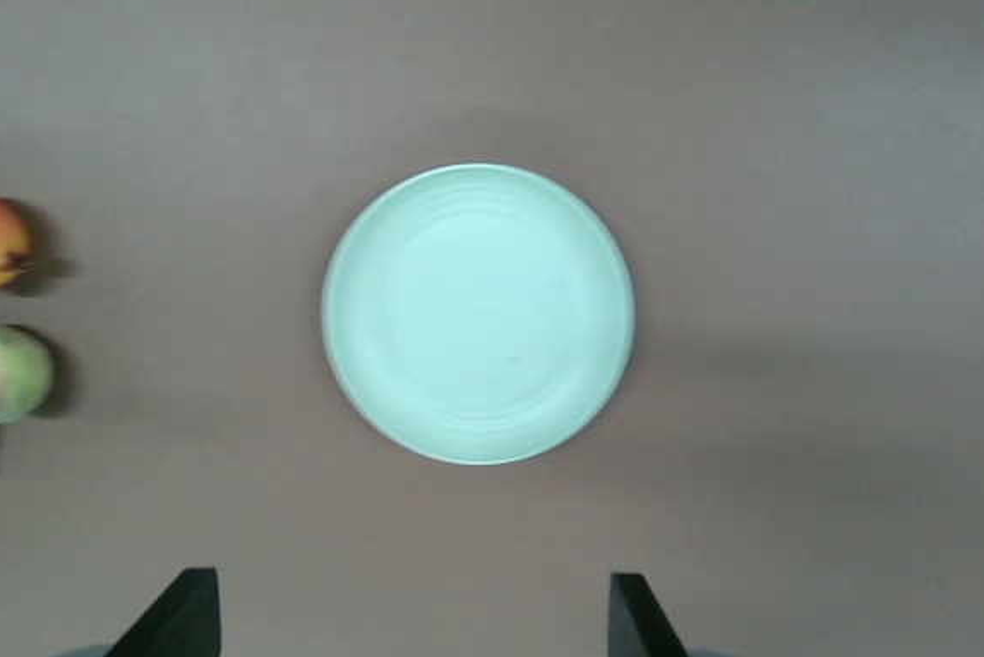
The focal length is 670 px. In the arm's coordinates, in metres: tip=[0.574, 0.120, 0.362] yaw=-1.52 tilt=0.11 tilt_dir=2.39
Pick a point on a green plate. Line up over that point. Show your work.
Green plate: pixel (477, 313)
Where the gripper would land: (481, 333)
Gap right in the image ≈ -0.003 m
Gap up in the image ≈ 0.016 m
Image right, in the arm's axes = (cos(yaw), sin(yaw)) = (cos(-1.52), sin(-1.52)) = (0.051, -0.999)
Image up, in the arm's axes = (-sin(yaw), cos(yaw)) = (0.999, 0.051)
Move = gap right · image right + gap up · image up = -0.003 · (0.051, -0.999) + 0.016 · (0.999, 0.051) = (0.016, 0.004) m
New position = tip + move = (0.574, 0.120) + (0.016, 0.004) = (0.590, 0.124) m
Distance to move = √(0.016² + 0.004²) = 0.016 m
Already lined up (within 0.02 m)? 0.016 < 0.02, so yes
